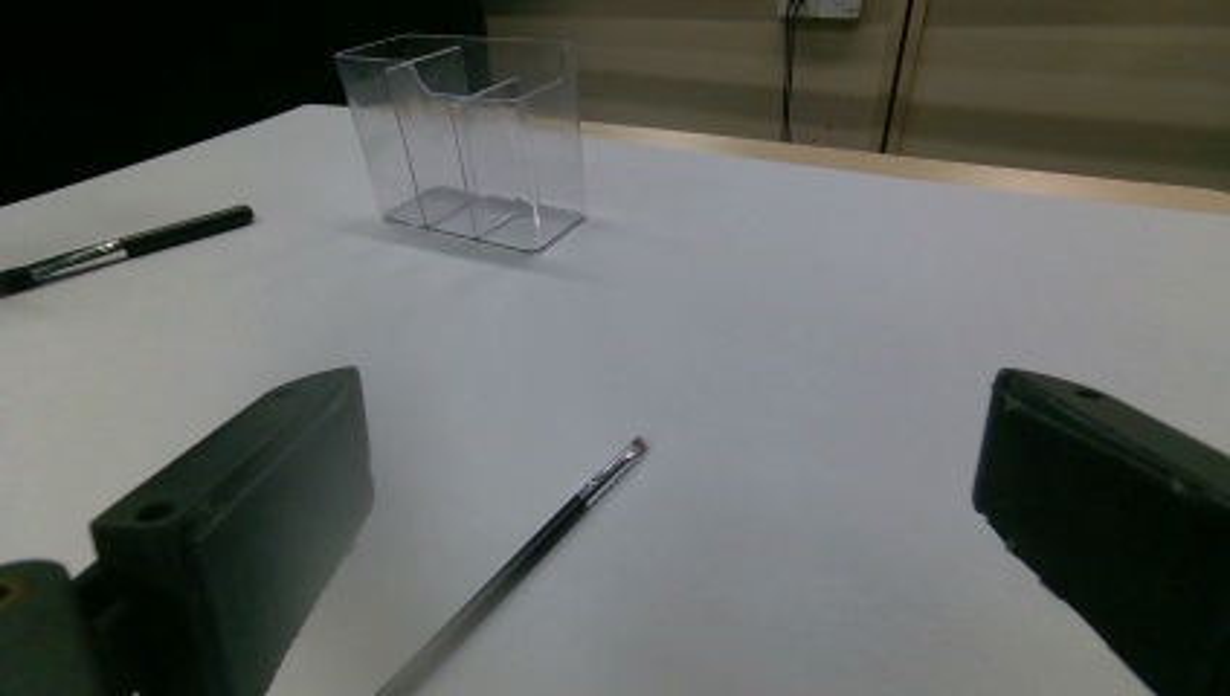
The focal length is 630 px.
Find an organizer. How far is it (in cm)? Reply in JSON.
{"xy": [462, 100], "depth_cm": 31.8}
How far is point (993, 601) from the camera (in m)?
0.172
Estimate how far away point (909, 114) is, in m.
1.382
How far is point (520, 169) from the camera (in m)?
0.327
